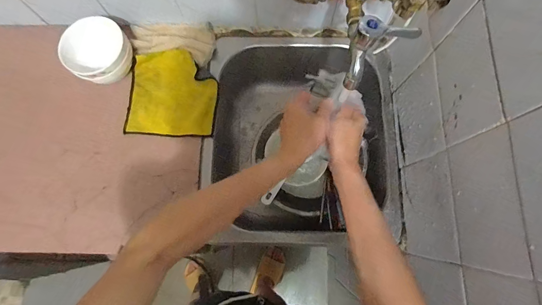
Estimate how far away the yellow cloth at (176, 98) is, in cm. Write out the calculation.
Opposite edges: (130, 93), (218, 93)
Real size ≈ 17.2 cm
Size in the image = 218 - 130 = 88 px
Focal length ≈ 300 px
Depth = focal length · real size / size in the image = 300 · 17.2 / 88 = 58.6 cm
